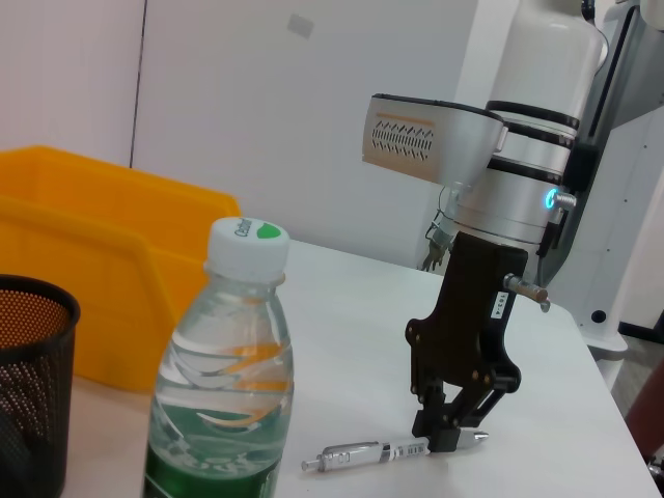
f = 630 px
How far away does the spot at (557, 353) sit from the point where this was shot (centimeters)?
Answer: 64.8 cm
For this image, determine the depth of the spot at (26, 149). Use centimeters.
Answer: 52.9 cm
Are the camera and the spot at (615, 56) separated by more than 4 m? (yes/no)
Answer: no
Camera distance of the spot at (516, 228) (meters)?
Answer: 0.367 m
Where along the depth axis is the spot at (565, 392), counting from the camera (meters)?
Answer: 0.569 m
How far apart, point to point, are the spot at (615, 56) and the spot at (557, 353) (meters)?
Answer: 1.510 m
